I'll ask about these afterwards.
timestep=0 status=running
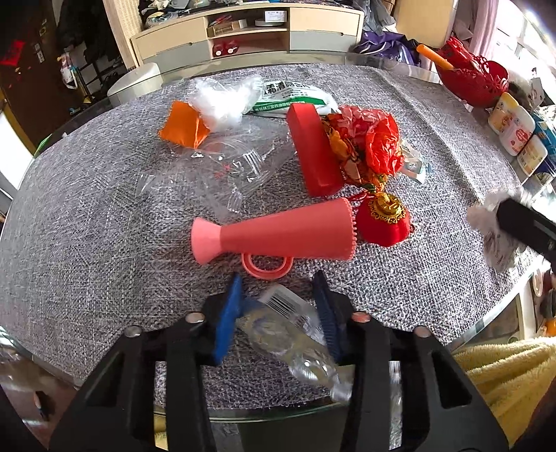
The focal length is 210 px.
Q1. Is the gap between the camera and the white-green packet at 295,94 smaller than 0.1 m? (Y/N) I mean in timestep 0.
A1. N

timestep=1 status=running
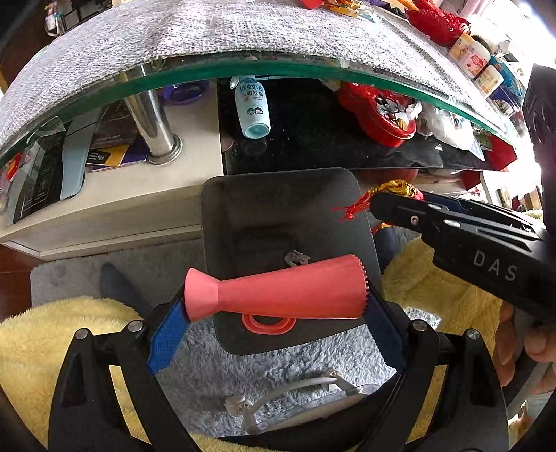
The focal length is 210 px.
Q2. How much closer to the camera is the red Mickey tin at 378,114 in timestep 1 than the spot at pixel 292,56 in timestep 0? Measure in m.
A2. 0.818 m

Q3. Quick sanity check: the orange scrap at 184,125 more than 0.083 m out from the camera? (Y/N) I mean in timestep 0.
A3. Y

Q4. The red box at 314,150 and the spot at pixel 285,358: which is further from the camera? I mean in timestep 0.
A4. The red box at 314,150

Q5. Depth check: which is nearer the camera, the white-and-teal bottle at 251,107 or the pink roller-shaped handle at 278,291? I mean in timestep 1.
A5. The pink roller-shaped handle

